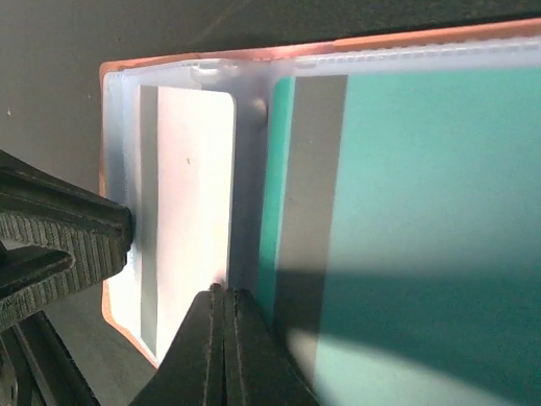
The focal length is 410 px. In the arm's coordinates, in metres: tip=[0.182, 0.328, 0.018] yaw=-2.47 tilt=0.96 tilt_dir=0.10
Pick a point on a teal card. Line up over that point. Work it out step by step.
Teal card: pixel (424, 211)
Spot straight below the gripper: (230, 310)
Error right in the picture ≈ 0.045 m
Error up in the picture ≈ 0.027 m
Picture right, in the arm's axes = (cos(yaw), sin(yaw)) = (cos(-2.47), sin(-2.47)) = (-0.783, -0.622)
Picture up, in the arm's axes = (-sin(yaw), cos(yaw)) = (0.622, -0.783)
Move = error right * picture right + error up * picture up = 0.045 * (-0.783, -0.622) + 0.027 * (0.622, -0.783) = (-0.018, -0.049) m
Target = tip + move = (0.182, 0.328) + (-0.018, -0.049) = (0.164, 0.279) m
Distance to move = sqrt((-0.018)^2 + (-0.049)^2) = 0.052 m
Lined up to begin with (within 0.02 m)? 0.052 >= 0.02, so no
